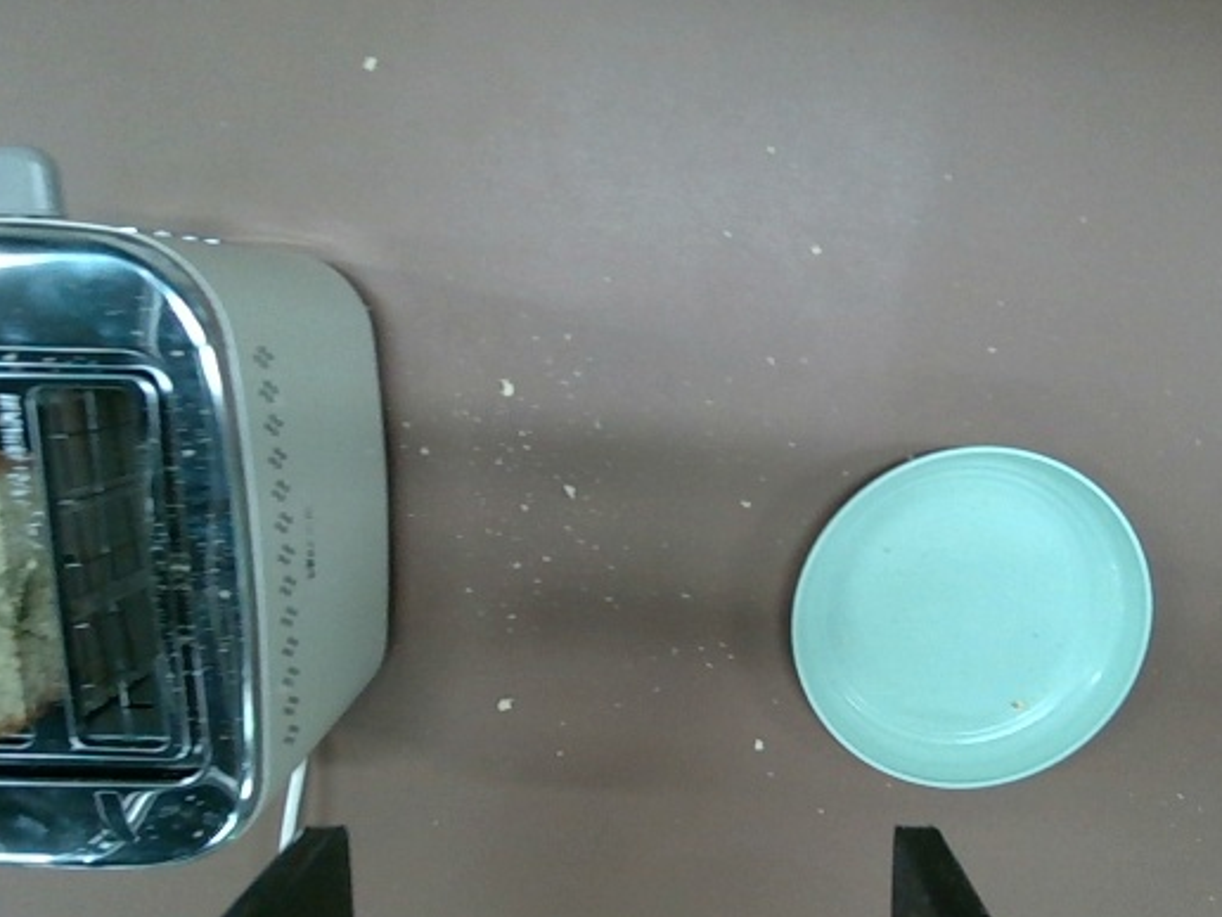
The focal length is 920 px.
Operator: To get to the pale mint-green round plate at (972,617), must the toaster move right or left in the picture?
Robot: Right.
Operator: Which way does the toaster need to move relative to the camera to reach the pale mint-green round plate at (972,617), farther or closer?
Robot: Farther.
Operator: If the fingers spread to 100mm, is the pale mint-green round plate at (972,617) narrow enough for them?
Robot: No.
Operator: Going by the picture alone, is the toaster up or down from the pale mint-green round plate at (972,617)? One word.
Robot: Up.
